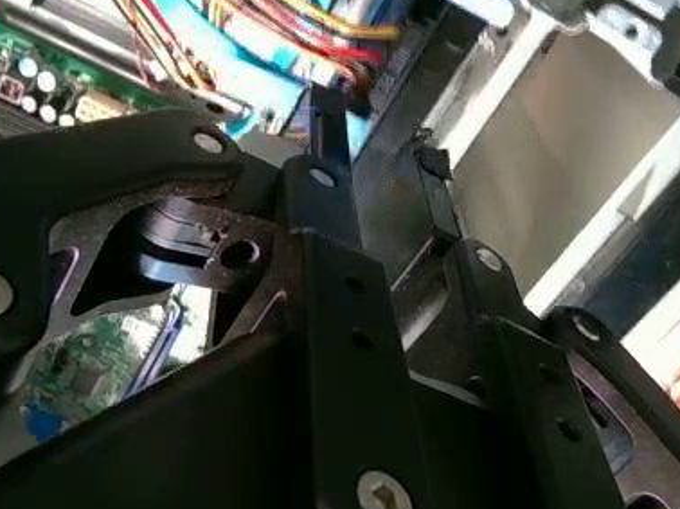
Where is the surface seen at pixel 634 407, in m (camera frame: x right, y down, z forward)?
(0.044, 0.023, 0.108)

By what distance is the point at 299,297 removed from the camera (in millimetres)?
89

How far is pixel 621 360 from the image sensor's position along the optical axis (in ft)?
0.388

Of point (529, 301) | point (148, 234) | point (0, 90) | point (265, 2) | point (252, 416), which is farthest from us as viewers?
point (0, 90)

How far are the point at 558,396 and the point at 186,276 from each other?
0.185 feet

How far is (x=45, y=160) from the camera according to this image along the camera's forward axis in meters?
0.088

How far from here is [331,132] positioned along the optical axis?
13.6cm

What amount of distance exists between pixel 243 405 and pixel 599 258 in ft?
0.437

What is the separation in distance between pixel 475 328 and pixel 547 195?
6.34 inches

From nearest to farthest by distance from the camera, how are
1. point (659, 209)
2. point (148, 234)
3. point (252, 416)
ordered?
point (252, 416) < point (148, 234) < point (659, 209)

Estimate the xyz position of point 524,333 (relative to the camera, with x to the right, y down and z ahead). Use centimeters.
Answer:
(2.6, 1.1, 10.2)

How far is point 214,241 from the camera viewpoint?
4.29 inches

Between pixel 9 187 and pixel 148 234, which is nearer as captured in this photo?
pixel 9 187

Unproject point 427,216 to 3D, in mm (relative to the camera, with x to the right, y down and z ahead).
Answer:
(16, -7, 134)

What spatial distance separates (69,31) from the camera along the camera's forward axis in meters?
0.315

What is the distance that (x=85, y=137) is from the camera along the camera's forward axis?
0.095 meters

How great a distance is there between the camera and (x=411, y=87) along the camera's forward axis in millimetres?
177

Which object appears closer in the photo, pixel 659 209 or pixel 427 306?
pixel 427 306

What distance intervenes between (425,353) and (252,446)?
50 millimetres

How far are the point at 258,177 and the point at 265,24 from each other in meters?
0.055

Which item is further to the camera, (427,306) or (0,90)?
(0,90)

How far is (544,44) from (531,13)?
0.156 meters

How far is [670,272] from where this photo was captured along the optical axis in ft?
0.597
